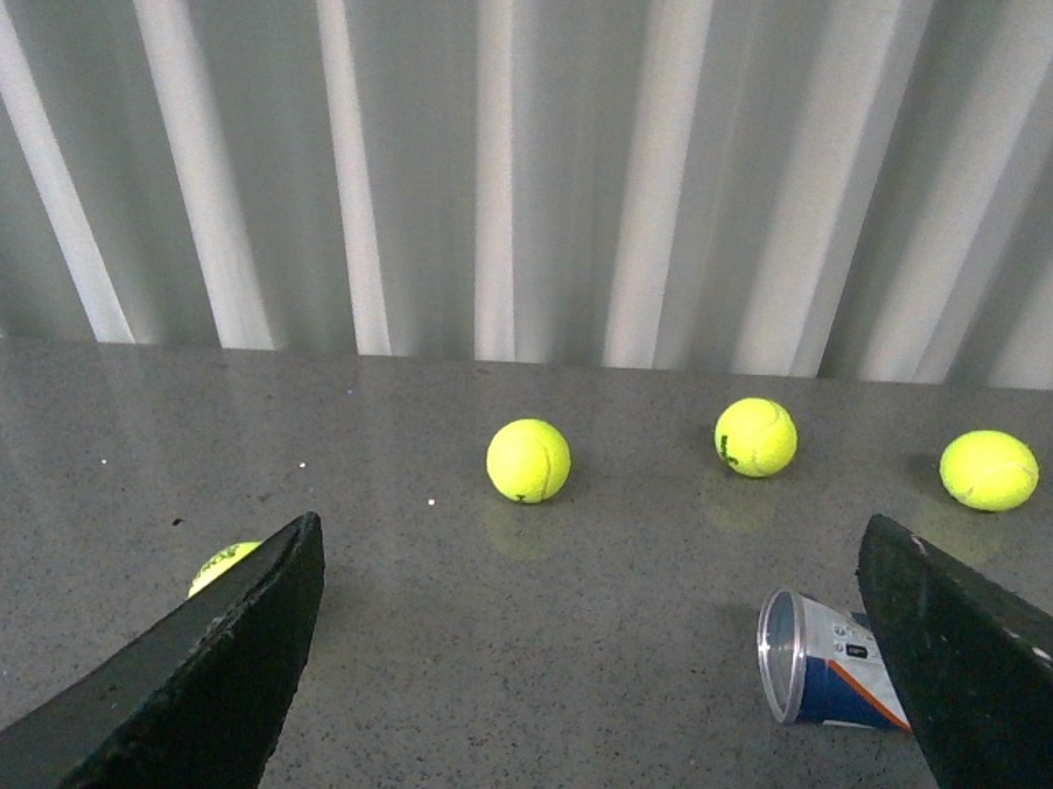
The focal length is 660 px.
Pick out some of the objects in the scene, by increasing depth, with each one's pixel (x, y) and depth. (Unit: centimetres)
1. blue and silver can: [818, 663], 34.4 cm
2. yellow tennis ball: [528, 461], 50.9 cm
3. yellow tennis ball: [984, 470], 53.3 cm
4. yellow tennis ball: [757, 438], 55.6 cm

